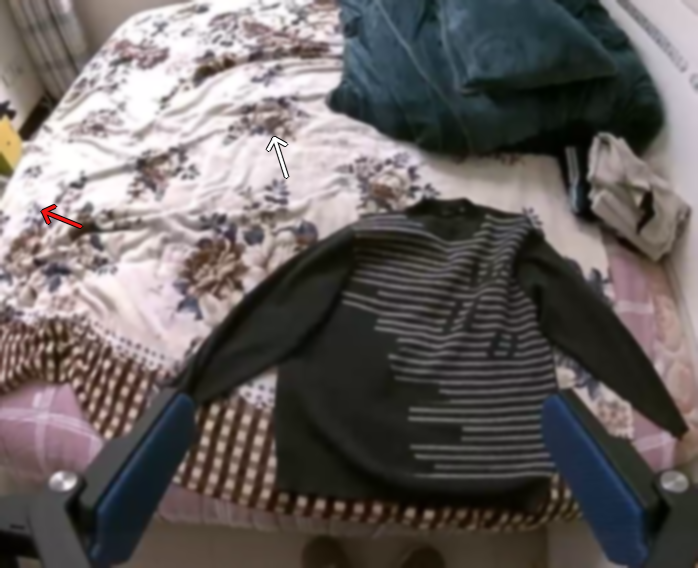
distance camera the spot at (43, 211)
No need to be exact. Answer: 88 cm
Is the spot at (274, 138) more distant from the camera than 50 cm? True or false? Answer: true
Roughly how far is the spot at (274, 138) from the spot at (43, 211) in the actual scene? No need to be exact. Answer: 65 cm
